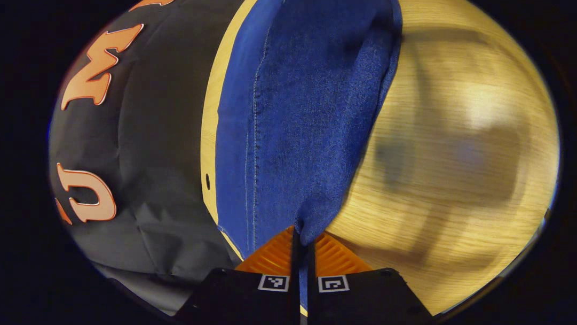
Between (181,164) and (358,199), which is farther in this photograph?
(181,164)

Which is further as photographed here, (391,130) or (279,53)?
(279,53)

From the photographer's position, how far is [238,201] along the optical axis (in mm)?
291

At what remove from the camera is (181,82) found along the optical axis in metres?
0.537

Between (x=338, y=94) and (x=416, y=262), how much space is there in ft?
0.509

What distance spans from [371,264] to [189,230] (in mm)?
786

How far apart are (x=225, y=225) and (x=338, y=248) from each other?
1.166ft

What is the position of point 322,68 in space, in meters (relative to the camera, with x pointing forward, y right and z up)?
(0.128, 0.029, 0.095)

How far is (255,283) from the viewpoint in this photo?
0.065 metres

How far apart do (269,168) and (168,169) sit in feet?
2.048

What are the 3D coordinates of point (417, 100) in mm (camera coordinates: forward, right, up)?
(74, 76, 42)

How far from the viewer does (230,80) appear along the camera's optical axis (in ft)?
1.012

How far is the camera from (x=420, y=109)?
0.240 ft

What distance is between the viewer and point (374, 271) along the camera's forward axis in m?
0.065

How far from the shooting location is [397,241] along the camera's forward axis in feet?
0.287

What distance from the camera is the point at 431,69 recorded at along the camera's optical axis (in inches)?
2.36

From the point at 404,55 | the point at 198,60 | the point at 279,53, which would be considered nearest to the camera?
the point at 404,55

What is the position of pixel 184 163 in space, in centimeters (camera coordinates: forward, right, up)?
(62.2, -43.5, -0.7)

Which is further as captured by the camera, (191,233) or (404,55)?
(191,233)

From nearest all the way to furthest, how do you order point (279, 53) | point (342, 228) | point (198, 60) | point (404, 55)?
point (404, 55), point (342, 228), point (279, 53), point (198, 60)

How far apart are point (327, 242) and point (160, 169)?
2.391ft

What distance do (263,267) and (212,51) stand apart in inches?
34.48

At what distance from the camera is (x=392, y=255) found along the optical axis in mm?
89
